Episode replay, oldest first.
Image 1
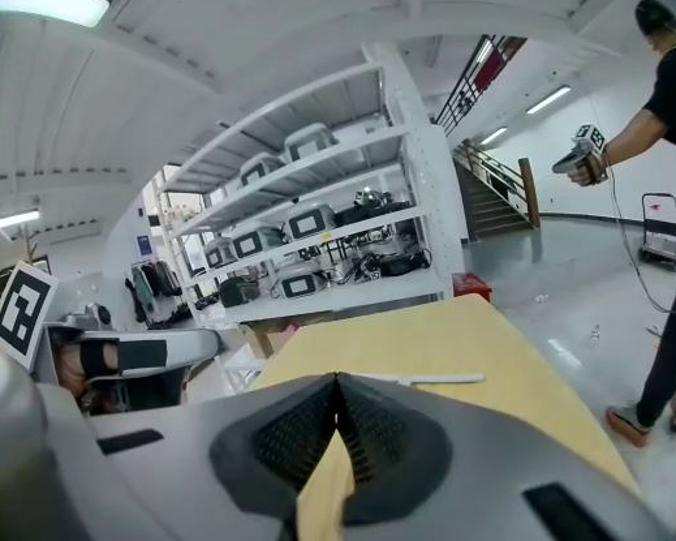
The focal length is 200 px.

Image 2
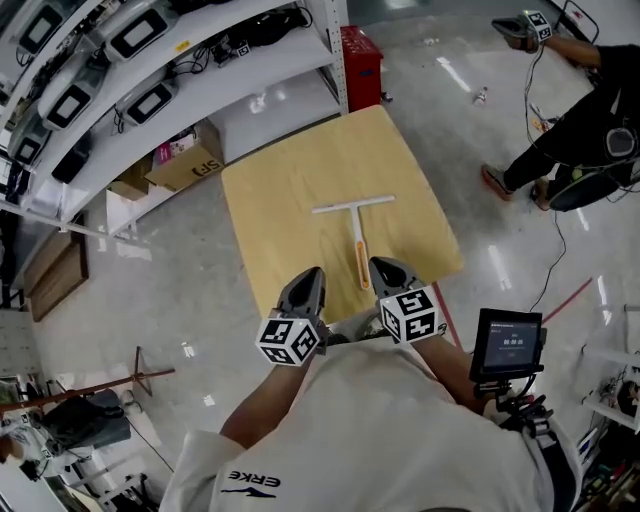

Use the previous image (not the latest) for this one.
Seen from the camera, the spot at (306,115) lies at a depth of 46.3 inches.
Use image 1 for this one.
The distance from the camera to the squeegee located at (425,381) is 10.7 inches.
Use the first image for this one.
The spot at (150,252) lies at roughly 157.7 inches from the camera.
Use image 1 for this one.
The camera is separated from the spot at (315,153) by 38.1 inches.
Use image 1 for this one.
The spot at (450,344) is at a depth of 13.7 inches.
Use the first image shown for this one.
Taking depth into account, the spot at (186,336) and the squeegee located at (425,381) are 12.6 inches apart.
